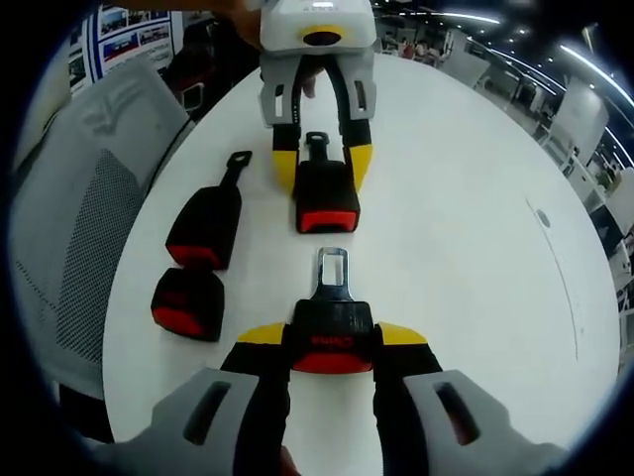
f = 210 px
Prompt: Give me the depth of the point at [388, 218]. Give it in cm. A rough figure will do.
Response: Around 19cm.

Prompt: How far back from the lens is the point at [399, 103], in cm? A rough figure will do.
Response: Around 34cm.

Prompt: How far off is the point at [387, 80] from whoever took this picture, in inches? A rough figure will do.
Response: Around 17in.

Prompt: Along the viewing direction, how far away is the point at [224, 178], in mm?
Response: Around 205mm.

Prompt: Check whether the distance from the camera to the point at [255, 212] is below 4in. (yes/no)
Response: No.

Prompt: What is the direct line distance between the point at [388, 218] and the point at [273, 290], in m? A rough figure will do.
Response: Around 0.12m.

